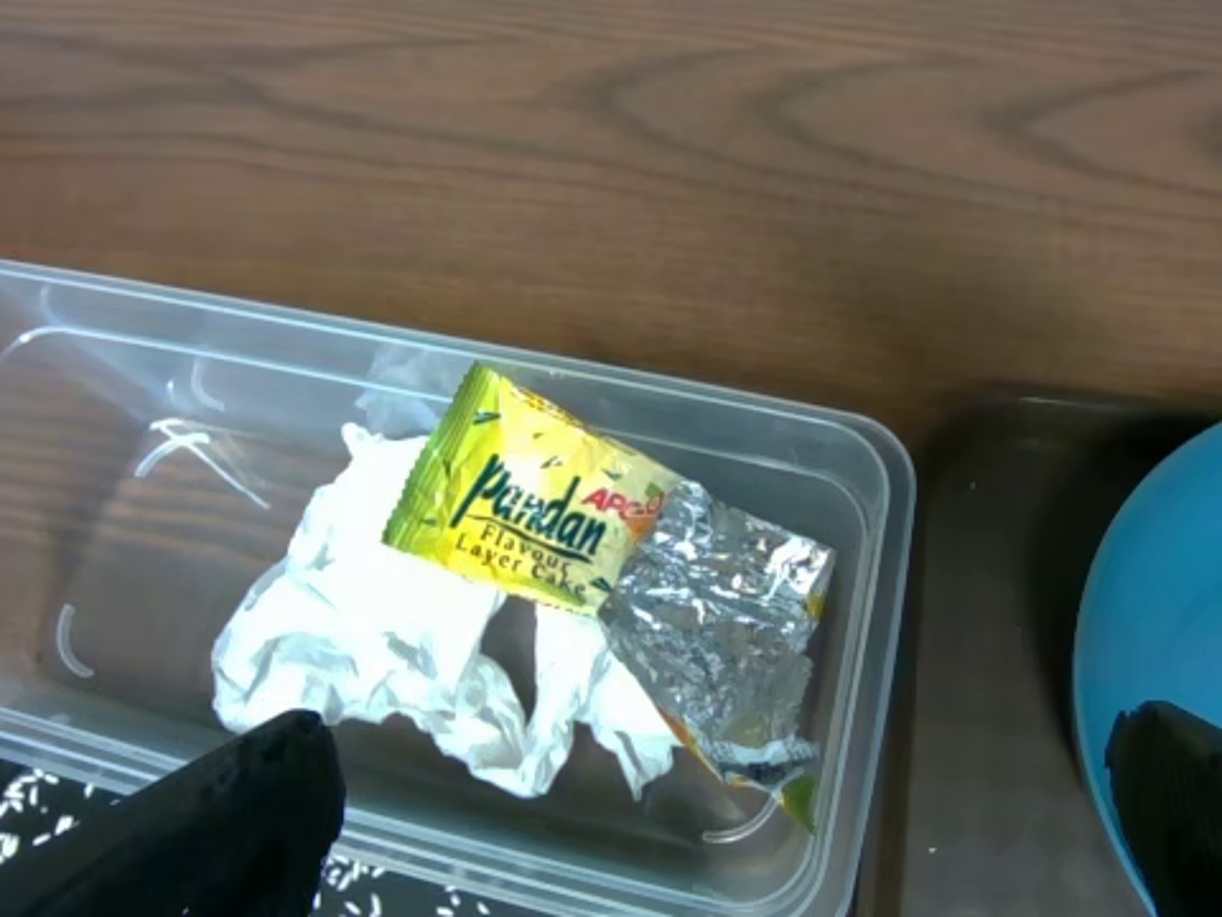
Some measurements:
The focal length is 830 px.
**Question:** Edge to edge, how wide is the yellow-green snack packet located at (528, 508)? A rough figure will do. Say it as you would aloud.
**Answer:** six centimetres

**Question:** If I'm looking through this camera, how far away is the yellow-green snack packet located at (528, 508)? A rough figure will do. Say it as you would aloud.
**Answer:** twenty-four centimetres

